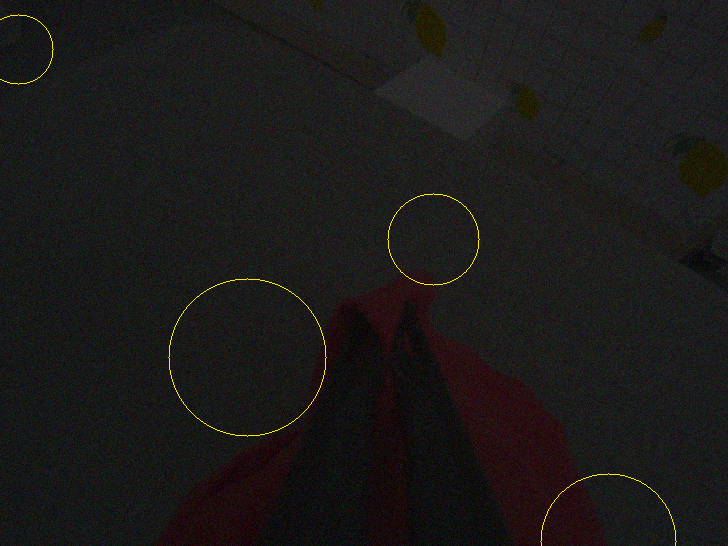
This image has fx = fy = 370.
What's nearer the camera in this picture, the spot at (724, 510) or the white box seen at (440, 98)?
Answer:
spot at (724, 510)
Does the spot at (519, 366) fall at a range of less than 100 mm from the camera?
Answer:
No.
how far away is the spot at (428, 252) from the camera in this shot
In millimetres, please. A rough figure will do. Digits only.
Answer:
272
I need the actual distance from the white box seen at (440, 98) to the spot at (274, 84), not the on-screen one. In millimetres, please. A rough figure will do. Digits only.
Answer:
502
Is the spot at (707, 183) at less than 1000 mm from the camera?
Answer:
Yes.
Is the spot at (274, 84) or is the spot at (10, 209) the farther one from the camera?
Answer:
spot at (274, 84)
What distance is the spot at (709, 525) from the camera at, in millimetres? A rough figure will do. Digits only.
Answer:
188
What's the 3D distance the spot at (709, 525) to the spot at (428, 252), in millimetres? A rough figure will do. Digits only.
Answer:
220
